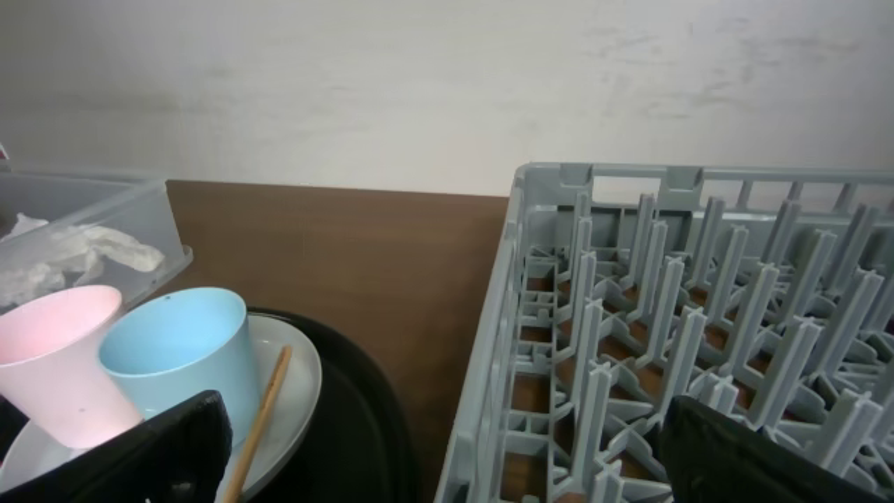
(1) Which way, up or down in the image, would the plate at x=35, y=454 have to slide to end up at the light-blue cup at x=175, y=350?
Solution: up
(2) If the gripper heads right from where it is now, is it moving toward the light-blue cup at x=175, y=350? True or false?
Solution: false
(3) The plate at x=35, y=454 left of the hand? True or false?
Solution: true
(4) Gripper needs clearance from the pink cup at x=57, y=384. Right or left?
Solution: right
